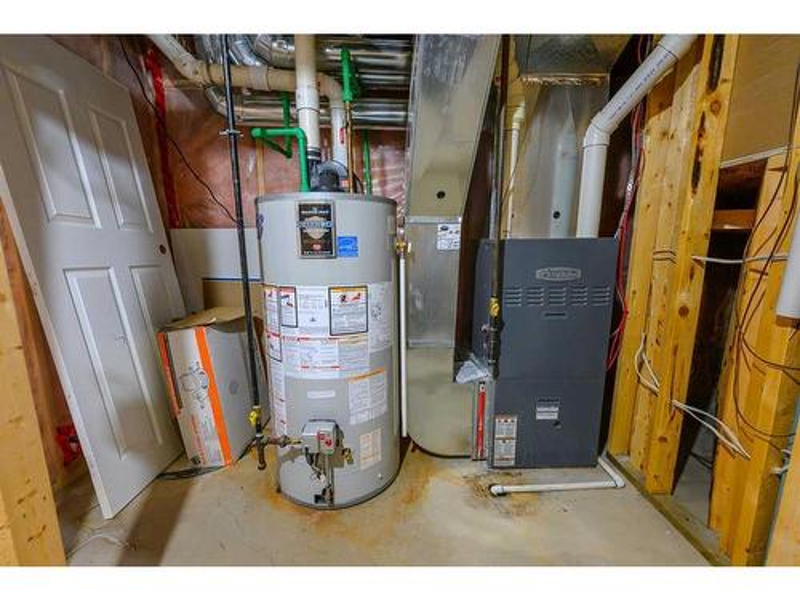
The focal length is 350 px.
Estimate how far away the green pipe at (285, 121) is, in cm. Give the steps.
Endpoints: (285, 93), (285, 157)
True size ≈ 35.1 cm
Apparent size = 157 - 93 = 64 px
Distance from the camera = focal length × true size / apparent size = 350 × 35.1 / 64 = 192.0 cm
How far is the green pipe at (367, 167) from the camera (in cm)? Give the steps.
Endpoints: (365, 131), (369, 194)
True size ≈ 37.4 cm
Apparent size = √((369 - 365)² + (194 - 131)²) = 63 px
Distance from the camera = focal length × true size / apparent size = 350 × 37.4 / 63 = 207.8 cm
